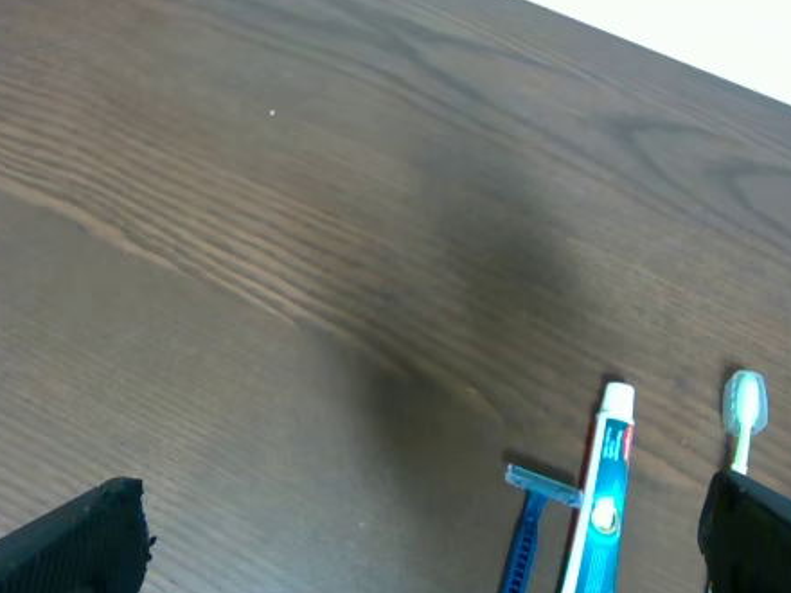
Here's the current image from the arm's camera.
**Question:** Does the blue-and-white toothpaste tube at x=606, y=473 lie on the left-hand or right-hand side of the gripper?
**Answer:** right

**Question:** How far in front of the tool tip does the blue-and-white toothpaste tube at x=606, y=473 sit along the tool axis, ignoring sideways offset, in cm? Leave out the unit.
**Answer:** 17.6

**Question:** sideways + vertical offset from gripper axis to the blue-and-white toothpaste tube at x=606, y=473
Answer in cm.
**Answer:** right by 10.7 and down by 15.4

